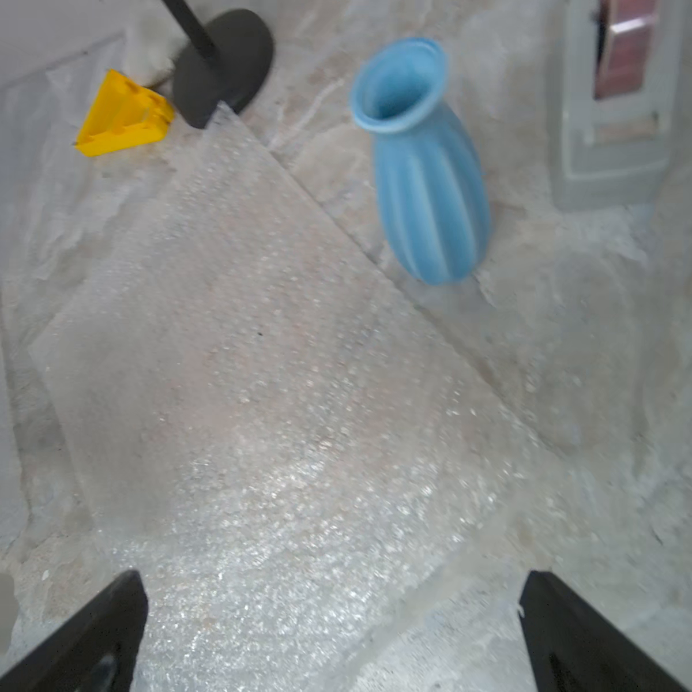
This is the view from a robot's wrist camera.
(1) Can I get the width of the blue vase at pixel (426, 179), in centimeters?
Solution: 5.4 cm
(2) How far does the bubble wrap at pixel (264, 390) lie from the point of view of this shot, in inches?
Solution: 11.8 in
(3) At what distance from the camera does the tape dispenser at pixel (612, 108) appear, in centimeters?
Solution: 21.4 cm
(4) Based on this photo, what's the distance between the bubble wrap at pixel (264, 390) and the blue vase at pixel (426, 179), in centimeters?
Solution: 17.8 cm
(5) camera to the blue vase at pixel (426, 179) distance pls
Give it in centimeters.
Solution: 19.8 cm
